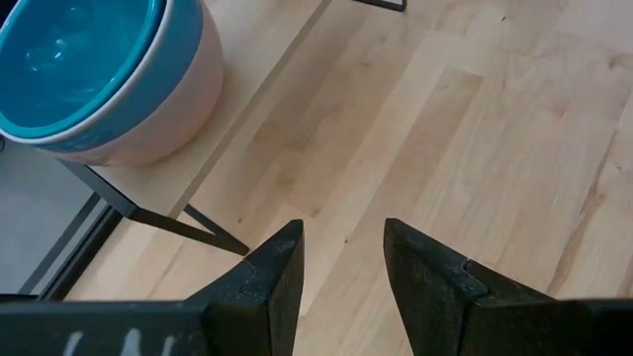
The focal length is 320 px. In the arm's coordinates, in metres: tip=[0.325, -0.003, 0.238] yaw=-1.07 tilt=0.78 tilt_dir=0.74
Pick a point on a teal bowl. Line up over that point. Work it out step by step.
Teal bowl: at (75, 43)
Where the gripper would land: (384, 291)
Error right in the image ≈ -0.211 m
Error up in the image ≈ 0.170 m
Image right, in the arm's axes = (cos(yaw), sin(yaw)) = (cos(-1.07), sin(-1.07)) = (0.480, -0.877)
Image up, in the arm's axes = (-sin(yaw), cos(yaw)) = (0.877, 0.480)
Move = error right × image right + error up × image up = -0.211 × (0.480, -0.877) + 0.170 × (0.877, 0.480) = (0.048, 0.267) m
Goal = tip + move = (0.325, -0.003) + (0.048, 0.267) = (0.373, 0.264) m
Distance to move = √(0.048² + 0.267²) = 0.271 m
Lined up before the move (within 0.02 m)? 0.271 ≥ 0.02, so no
